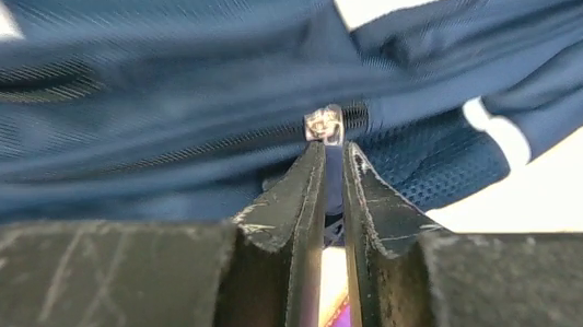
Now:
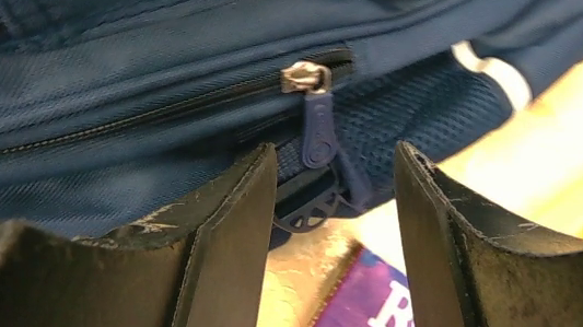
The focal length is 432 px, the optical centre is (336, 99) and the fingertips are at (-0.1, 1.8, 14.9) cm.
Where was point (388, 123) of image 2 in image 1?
[396, 169]
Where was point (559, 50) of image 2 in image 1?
[564, 115]
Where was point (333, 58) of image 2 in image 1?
[351, 111]
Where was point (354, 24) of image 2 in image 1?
[372, 83]
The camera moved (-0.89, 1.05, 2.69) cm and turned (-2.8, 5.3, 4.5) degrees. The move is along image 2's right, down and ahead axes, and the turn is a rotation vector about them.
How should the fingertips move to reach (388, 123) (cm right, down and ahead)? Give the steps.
Match in image 1: (396, 169)
Lens distortion: small
Corrected for the turn = (396, 169) rotated by (2.8, -5.3, -4.5) degrees = (360, 144)
Parallax in x = 360 − 388 = -28 px
Pixels from centre = 360 − 336 = 24 px
Depth = (focal length × move right − pixels from centre × move ahead) / parallax = (432 × (-0.89) − 24 × 2.69) / (-28) = (-384.48 − 64.56) / (-28) = -449.04 / (-28) = 16.0 cm
Right of the camera = (x − centre x) × depth / focal length = (388 − 336) × 16.0 / 432 = 1.9 cm
Down from the camera = (y − centre y) × depth / focal length = (123 − 99) × 16.0 / 432 = 0.9 cm
From the fingertips = (right, down, depth) − fingertips = (1.9, 0.9, 16.0) − (-0.1, 1.8, 14.9) = (2.0, -0.9, 1.1) cm
Between the fingers? maybe
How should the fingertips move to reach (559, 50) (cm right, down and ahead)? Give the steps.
Match in image 1: (564, 115)
Lens distortion: small
Corrected for the turn = (564, 115) rotated by (2.8, -5.3, -4.5) degrees = (515, 78)
Parallax in x = 515 − 559 = -44 px
Pixels from centre = 515 − 336 = 179 px
Depth = (focal length × move right − pixels from centre × move ahead) / parallax = (432 × (-0.89) − 179 × 2.69) / (-44) = (-384.48 − 481.51) / (-44) = -865.99 / (-44) = 19.7 cm
Right of the camera = (x − centre x) × depth / focal length = (559 − 336) × 19.7 / 432 = 10.2 cm
Down from the camera = (y − centre y) × depth / focal length = (50 − 99) × 19.7 / 432 = -2.2 cm
From the fingertips = (right, down, depth) − fingertips = (10.2, -2.2, 19.7) − (-0.1, 1.8, 14.9) = (10.3, -4.0, 4.8) cm
Between the fingers? no
